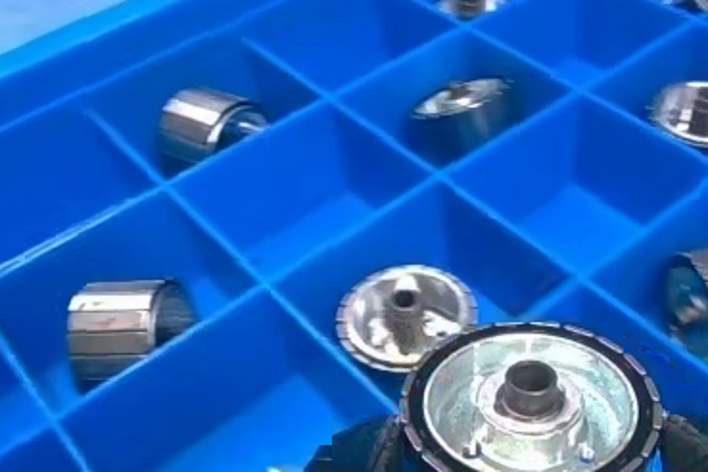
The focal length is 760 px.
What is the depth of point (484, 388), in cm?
10.3
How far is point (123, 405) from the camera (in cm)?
17.7
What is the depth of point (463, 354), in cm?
11.0
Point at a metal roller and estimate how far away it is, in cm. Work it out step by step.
Pixel: (528, 419)
Opposite edges: (407, 457), (653, 457)
Apparent size = 653 - 407 = 246 px
Real size ≈ 3.1 cm
Distance from the camera = focal length * real size / apparent size = 760 * 3.1 / 246 = 9.6 cm
